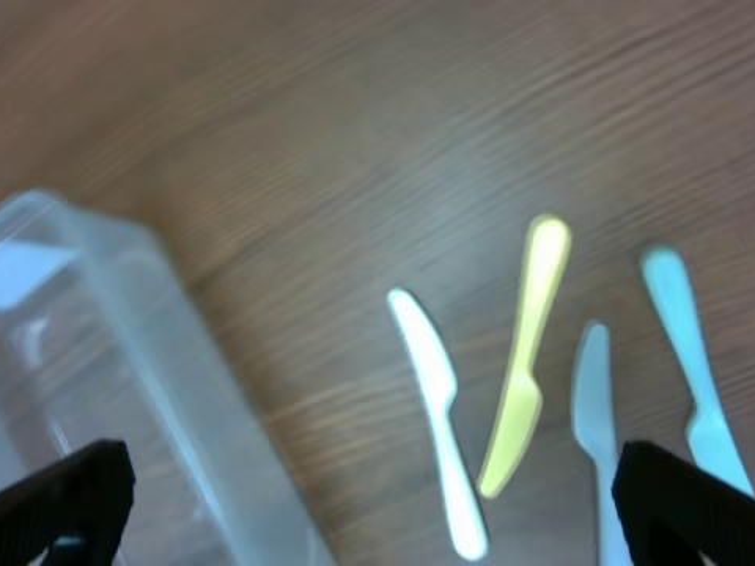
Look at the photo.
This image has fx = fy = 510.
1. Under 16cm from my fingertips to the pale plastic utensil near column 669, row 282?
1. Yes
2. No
2
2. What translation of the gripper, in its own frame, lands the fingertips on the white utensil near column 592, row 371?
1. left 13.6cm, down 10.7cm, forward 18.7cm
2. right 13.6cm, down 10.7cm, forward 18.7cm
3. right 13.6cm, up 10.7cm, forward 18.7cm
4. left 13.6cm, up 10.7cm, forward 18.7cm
2
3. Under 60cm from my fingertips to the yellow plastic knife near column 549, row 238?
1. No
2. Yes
2
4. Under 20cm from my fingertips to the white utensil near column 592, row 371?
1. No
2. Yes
1
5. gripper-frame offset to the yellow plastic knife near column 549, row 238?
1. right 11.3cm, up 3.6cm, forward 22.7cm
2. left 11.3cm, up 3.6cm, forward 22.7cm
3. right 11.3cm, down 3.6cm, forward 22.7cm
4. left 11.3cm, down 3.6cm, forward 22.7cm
3
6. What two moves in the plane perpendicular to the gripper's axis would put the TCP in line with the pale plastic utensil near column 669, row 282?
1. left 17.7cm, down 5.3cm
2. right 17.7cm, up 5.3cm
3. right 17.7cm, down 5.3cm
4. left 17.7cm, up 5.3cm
3
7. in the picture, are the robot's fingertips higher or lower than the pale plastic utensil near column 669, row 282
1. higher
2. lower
2
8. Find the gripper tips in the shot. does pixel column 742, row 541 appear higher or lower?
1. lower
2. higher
1
